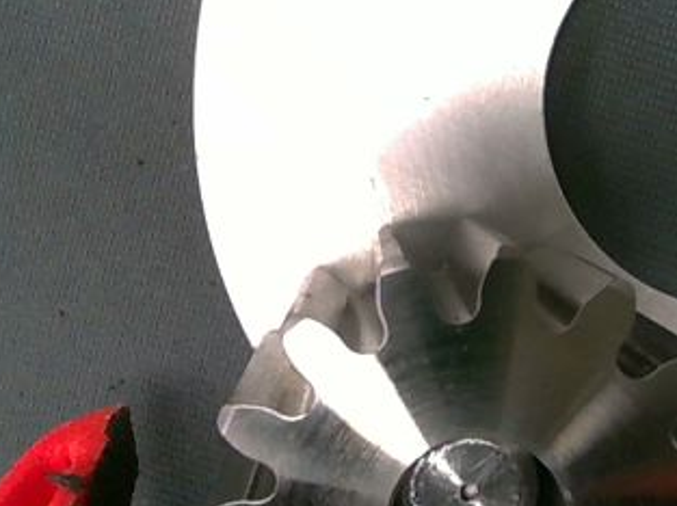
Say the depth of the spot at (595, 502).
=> The spot at (595, 502) sits about 3.0 inches away.
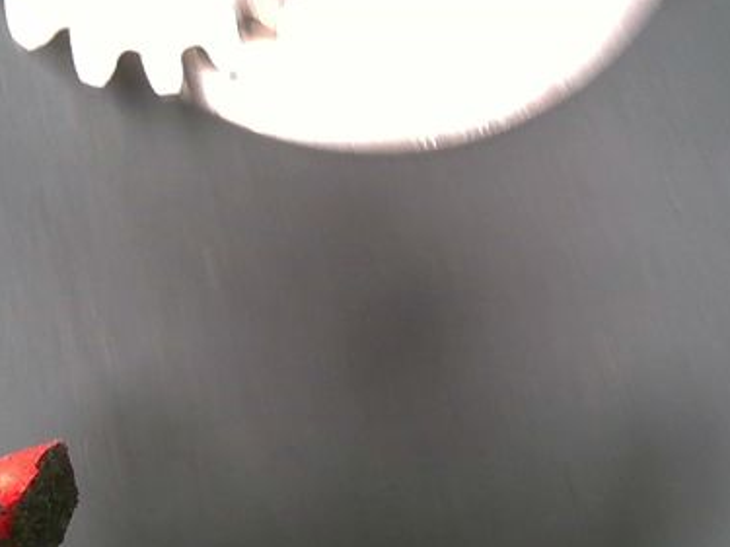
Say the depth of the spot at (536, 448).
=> The spot at (536, 448) sits about 6.4 inches away.
